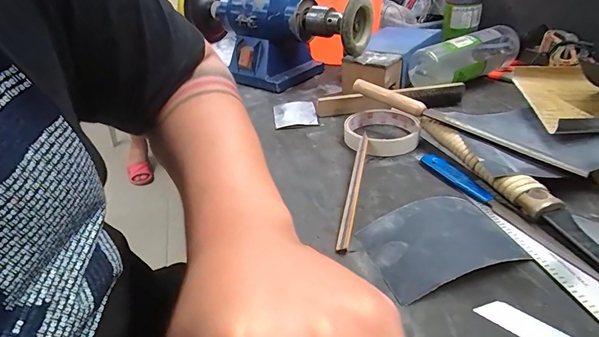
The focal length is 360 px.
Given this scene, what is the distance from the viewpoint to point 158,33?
276 millimetres

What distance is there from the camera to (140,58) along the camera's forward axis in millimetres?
272

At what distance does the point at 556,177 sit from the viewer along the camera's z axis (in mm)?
296

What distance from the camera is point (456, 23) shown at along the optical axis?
658mm

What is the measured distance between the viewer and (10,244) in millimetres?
193

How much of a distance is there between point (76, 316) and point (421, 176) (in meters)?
0.300

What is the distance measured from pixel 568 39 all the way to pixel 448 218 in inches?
15.89

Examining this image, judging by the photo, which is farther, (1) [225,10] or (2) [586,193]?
(1) [225,10]

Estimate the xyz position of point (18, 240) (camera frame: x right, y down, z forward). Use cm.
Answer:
(-15.5, 4.0, 19.6)

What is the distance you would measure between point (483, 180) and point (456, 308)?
13.9 centimetres

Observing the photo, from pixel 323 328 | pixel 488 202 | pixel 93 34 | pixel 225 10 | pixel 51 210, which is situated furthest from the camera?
pixel 225 10

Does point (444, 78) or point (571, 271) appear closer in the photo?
point (571, 271)

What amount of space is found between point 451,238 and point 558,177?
0.124m

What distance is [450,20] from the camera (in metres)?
0.669

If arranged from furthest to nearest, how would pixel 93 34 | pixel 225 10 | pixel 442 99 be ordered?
1. pixel 225 10
2. pixel 442 99
3. pixel 93 34

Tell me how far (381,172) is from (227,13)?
0.407 m

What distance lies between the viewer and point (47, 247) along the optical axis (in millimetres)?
214

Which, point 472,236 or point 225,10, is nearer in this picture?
point 472,236

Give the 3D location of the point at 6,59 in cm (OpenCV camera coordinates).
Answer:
(-14.5, -5.4, 17.6)

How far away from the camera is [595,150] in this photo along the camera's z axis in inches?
12.20

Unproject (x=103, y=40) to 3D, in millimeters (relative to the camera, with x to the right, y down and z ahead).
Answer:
(-134, -87, 242)

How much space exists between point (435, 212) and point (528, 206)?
7.4 cm

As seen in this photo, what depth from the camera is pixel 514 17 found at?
2.199ft
